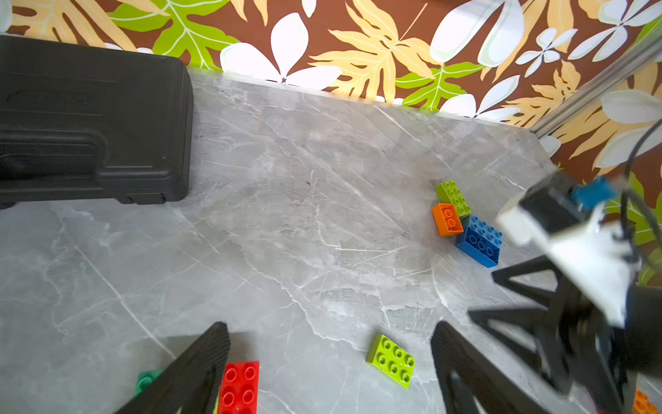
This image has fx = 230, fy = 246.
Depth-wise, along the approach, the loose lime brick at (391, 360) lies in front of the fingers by 10.0 cm.
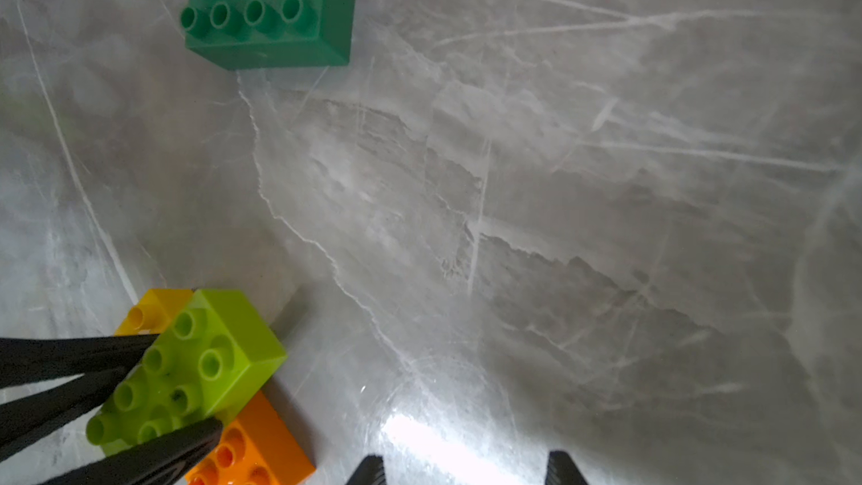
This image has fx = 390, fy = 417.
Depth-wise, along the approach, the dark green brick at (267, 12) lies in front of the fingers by 9.6 cm.
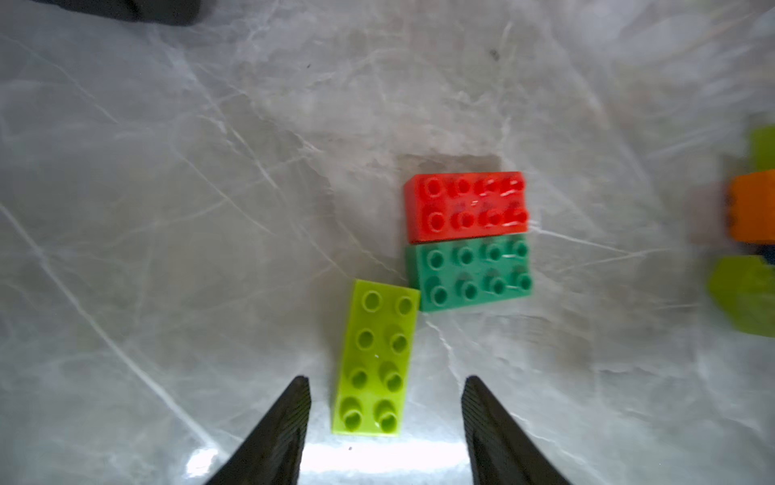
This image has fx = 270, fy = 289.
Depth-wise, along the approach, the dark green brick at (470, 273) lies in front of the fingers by 5.8 cm.
